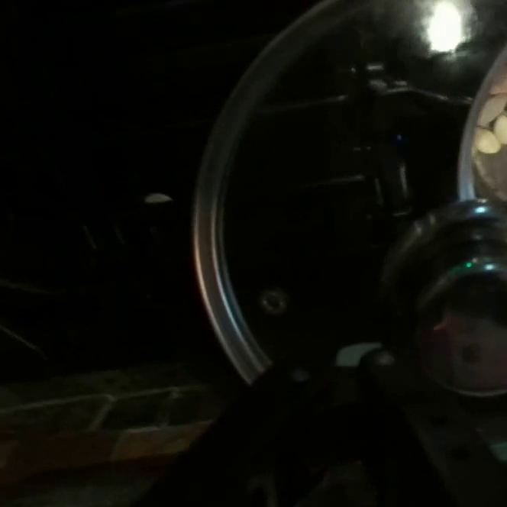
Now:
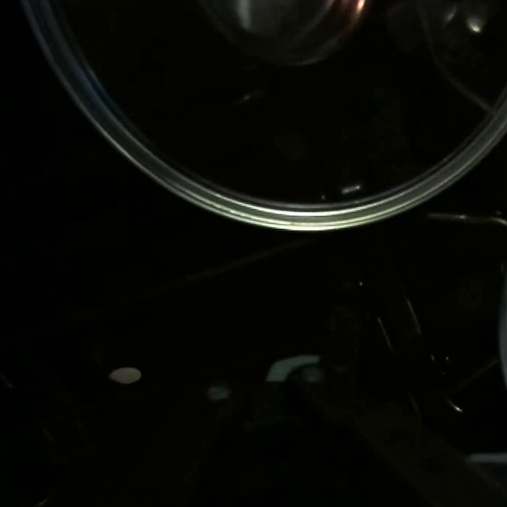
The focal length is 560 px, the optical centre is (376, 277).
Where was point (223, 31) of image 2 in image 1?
out of view
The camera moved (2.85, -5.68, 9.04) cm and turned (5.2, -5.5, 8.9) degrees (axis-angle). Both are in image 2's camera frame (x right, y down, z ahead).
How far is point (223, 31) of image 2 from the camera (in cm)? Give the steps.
In image 1: out of view, so can't triangulate
Depth: about 23.5 cm
